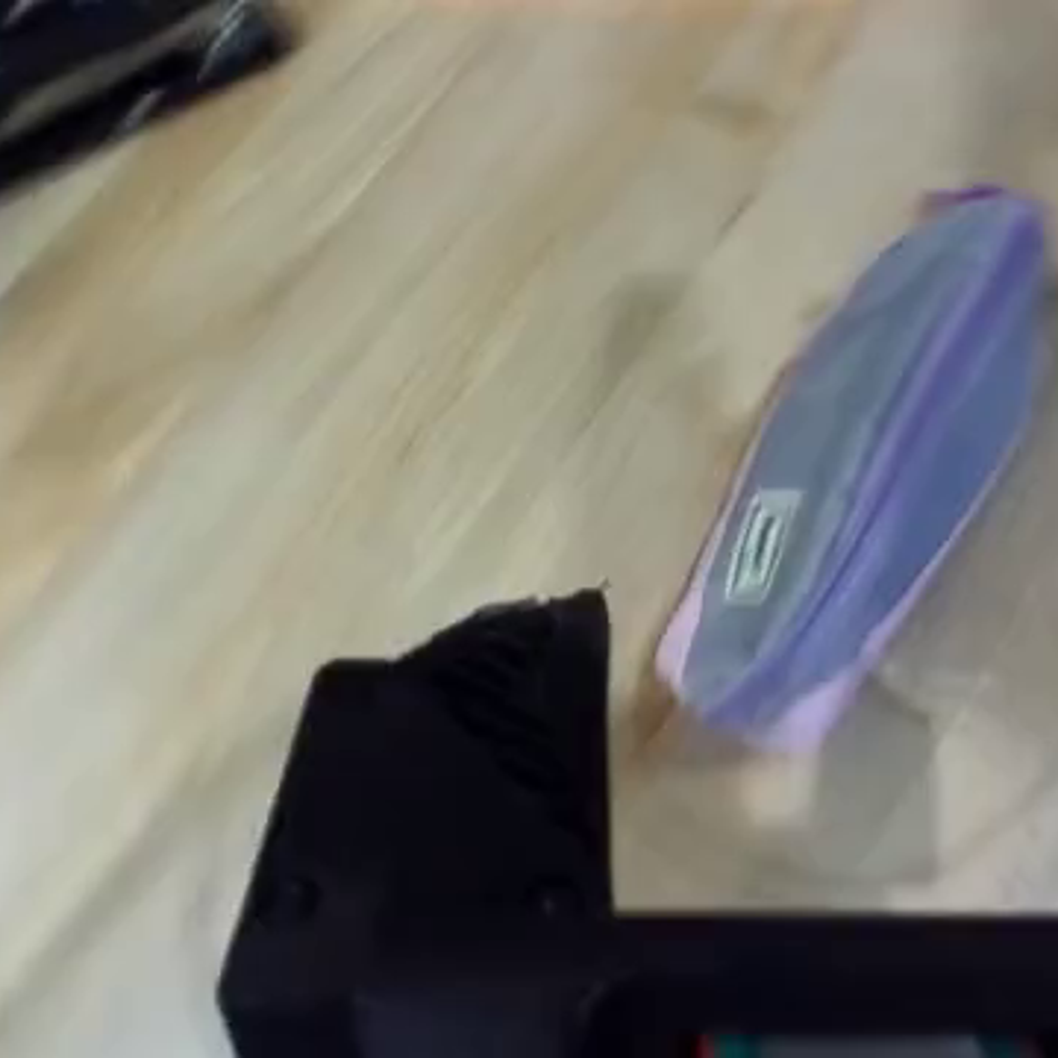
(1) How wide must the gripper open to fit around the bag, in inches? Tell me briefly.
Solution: About 3.2 in, judging by the image.
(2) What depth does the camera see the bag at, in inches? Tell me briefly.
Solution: 13.8 in or so.
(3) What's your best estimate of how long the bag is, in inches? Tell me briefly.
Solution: Maybe 8.2 in.
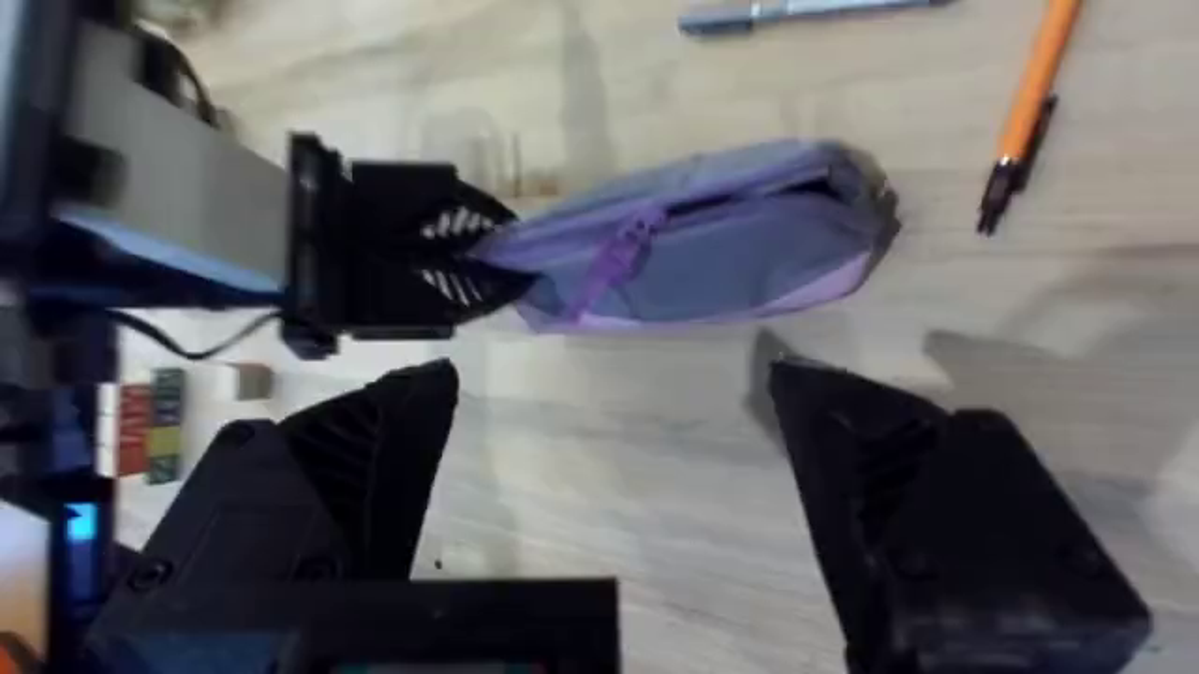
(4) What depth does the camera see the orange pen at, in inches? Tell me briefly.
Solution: 11.8 in or so.
